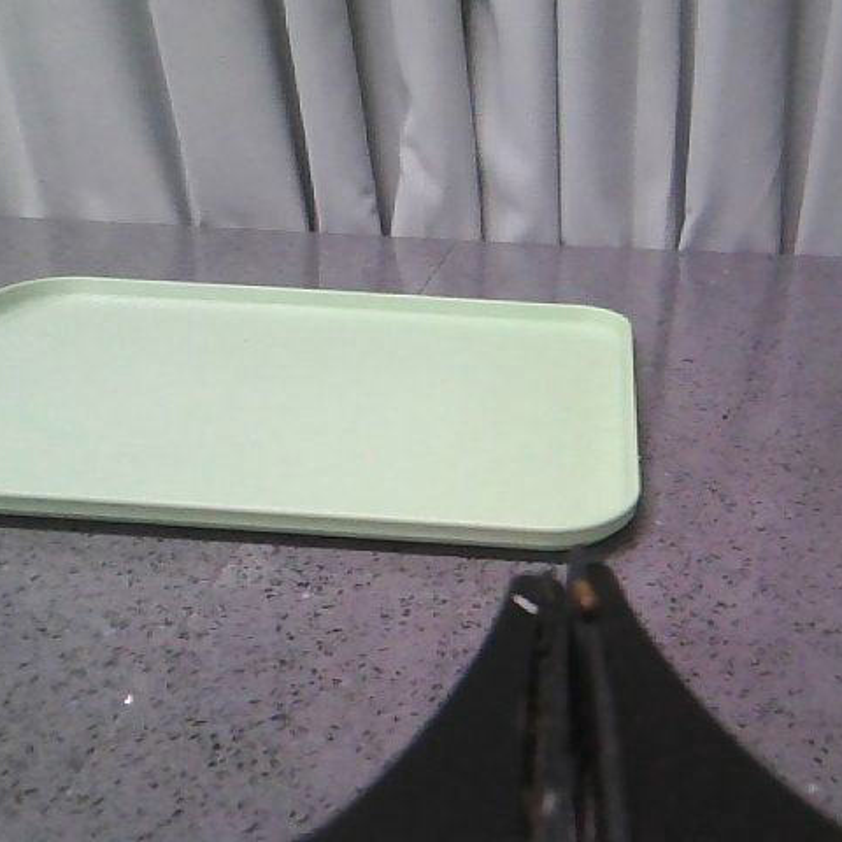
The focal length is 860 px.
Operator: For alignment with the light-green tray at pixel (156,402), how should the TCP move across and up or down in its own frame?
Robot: Go 185 millimetres to the left and 71 millimetres down.
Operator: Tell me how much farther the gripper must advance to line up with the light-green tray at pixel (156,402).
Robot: 277 millimetres or so.
